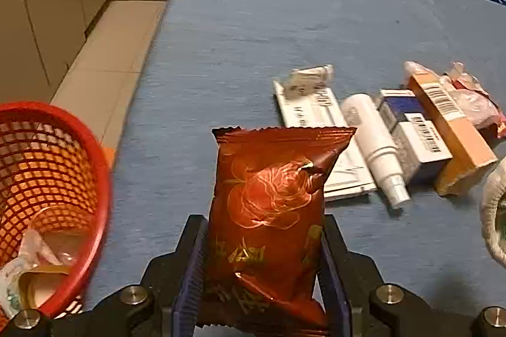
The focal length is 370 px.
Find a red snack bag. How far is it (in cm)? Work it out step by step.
Position in the image: (265, 219)
Edge pixels: (208, 221), (320, 235)
Span in pixels = √((320 - 208)² + (235 - 221)²) = 113 px
Physical span ≈ 3.3 cm
Depth = focal length · physical span / span in pixels = 370 · 3.3 / 113 = 10.8 cm
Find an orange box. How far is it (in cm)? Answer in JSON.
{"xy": [472, 155], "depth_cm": 24.6}
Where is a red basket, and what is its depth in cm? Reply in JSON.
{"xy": [15, 160], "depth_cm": 30.0}
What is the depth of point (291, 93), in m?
0.304
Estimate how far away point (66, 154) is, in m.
0.294
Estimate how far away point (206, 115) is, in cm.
29.7
